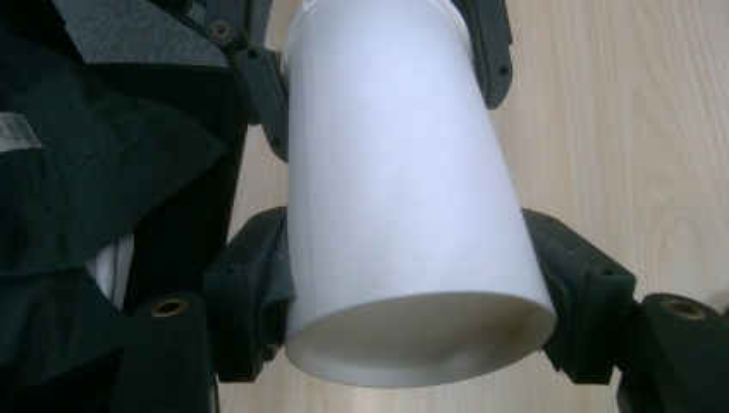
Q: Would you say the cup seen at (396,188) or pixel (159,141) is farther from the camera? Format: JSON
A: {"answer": "pixel (159,141)"}
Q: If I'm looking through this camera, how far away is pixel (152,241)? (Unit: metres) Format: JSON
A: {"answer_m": 0.270}
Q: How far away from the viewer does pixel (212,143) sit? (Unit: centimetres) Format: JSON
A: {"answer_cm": 29.0}
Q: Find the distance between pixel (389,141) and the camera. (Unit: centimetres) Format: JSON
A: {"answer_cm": 7.6}
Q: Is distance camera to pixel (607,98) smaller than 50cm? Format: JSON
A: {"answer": true}
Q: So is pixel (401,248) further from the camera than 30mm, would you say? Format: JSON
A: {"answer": true}
